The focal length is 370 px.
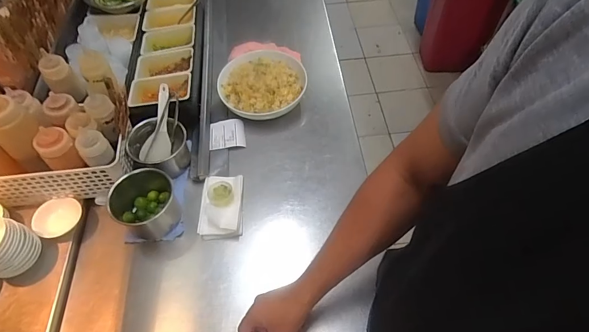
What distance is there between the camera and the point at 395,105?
2.05 meters

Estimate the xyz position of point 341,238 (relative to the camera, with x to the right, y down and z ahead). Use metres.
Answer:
(0.066, 0.103, 0.515)

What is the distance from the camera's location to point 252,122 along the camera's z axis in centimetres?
86.3

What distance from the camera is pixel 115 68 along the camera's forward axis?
32.78 inches

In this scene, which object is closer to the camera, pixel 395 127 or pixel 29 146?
pixel 29 146

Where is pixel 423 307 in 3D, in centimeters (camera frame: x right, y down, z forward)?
(11.8, 12.9, 33.3)

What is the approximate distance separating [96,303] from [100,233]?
14.4 centimetres

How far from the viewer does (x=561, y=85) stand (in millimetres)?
225

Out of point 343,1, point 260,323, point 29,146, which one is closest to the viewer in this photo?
point 260,323

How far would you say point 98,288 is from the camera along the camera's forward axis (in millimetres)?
684

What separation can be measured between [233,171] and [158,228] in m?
0.19

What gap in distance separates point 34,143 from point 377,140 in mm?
1520

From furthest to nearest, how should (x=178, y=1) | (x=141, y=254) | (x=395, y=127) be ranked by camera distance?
(x=395, y=127) → (x=178, y=1) → (x=141, y=254)

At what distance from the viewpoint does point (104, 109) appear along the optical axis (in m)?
0.72

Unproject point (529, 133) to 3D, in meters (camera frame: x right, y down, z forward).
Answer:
(0.153, -0.021, 0.238)

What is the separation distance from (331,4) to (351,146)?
6.359 feet

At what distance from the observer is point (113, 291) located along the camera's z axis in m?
0.69

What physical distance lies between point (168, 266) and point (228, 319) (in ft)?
0.56

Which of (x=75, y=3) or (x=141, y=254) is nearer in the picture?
(x=141, y=254)

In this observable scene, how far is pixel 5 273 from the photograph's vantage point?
24.71 inches

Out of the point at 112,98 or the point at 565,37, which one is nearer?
the point at 565,37

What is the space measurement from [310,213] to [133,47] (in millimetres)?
610

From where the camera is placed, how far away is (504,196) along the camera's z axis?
10.11 inches
